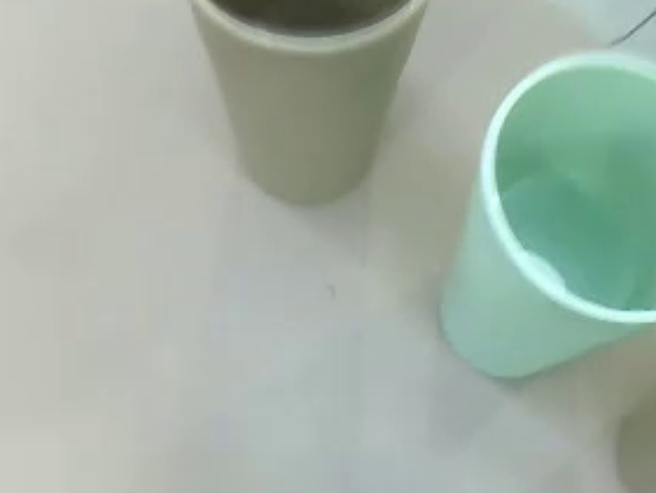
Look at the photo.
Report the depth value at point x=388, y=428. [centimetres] 38.4 centimetres.
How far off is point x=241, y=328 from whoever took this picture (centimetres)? 39.7 centimetres.
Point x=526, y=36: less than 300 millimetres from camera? No.
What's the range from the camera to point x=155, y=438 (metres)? 0.380 metres.
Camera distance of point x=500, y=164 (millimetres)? 303 millimetres.
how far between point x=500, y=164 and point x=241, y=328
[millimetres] 156 millimetres.
